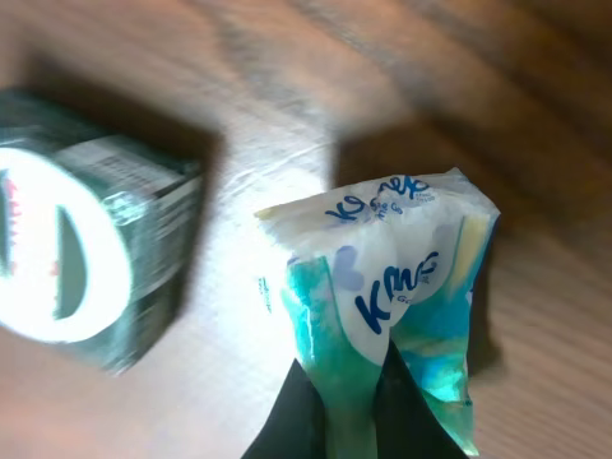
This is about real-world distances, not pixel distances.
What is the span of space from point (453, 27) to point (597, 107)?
35mm

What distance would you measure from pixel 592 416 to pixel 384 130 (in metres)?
0.099

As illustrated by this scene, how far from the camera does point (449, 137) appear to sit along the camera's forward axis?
0.094 meters

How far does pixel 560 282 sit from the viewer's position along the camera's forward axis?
0.324 feet

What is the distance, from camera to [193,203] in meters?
0.120

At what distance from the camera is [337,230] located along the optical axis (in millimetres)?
74

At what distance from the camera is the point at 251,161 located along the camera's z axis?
0.371ft

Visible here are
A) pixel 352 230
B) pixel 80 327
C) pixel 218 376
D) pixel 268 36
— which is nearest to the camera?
pixel 352 230

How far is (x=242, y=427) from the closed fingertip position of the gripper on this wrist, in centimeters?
8.3

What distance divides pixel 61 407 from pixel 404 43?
0.207 meters

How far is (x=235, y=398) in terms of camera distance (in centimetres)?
15.4

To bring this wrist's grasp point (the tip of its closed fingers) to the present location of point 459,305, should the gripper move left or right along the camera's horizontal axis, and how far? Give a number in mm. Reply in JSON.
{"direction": "right", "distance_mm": 29}

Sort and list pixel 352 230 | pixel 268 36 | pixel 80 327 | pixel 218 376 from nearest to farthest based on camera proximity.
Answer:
pixel 352 230, pixel 268 36, pixel 80 327, pixel 218 376

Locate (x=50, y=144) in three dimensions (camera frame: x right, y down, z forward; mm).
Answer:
(-62, -21, 104)

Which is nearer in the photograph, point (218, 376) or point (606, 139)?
point (606, 139)

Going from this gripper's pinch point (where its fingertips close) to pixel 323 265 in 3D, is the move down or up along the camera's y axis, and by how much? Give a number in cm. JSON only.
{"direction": "up", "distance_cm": 2.8}

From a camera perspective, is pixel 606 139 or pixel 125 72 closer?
pixel 606 139

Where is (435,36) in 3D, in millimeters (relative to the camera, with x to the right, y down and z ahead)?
(28, -42, 87)

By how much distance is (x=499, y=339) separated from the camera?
0.110 meters

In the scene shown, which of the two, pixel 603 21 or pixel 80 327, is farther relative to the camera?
pixel 80 327

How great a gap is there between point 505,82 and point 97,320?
0.404 ft

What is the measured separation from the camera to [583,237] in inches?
3.65

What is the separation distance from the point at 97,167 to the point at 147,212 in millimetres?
16

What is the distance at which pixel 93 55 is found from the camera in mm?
116

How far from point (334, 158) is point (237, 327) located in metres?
0.068

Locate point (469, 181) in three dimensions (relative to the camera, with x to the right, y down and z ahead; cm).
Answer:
(3.9, -1.1, 9.5)

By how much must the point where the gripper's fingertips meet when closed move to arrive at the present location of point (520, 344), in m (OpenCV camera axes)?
(0.052, -0.003, 0.014)
